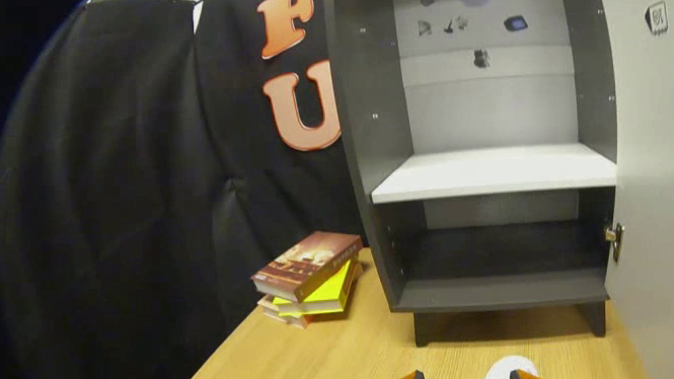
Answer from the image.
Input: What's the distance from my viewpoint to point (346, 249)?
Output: That's 17.7 cm.
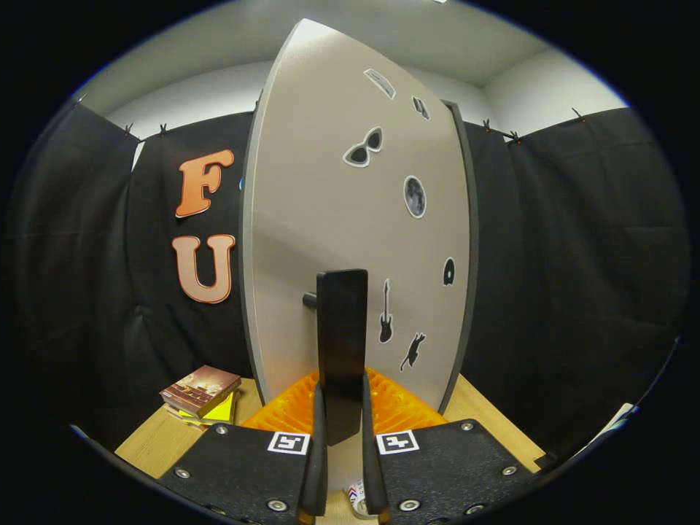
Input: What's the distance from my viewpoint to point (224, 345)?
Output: That's 21.1 cm.
